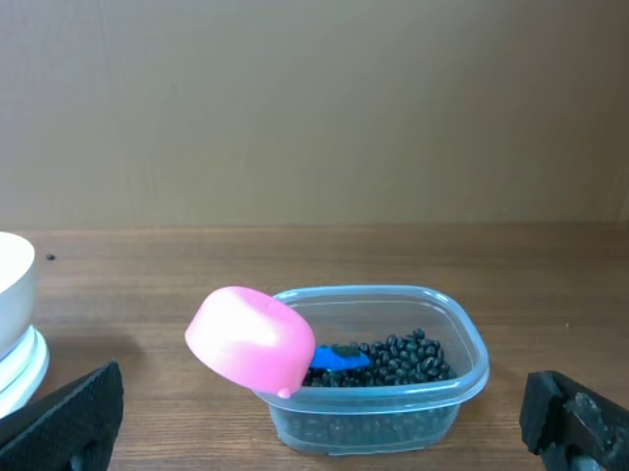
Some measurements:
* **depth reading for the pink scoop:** 21.7 centimetres
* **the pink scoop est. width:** 6.8 centimetres
